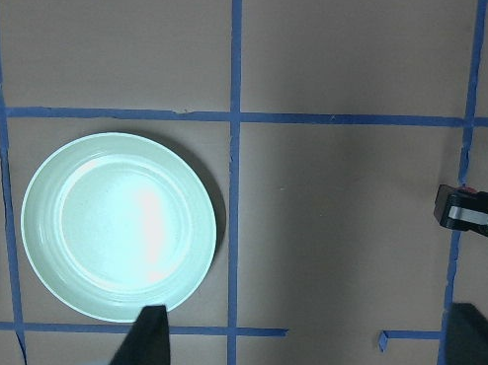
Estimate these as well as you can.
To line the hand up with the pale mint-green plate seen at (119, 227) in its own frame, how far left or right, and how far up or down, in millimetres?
left by 182mm and down by 52mm
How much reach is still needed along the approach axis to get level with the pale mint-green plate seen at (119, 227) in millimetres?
323mm
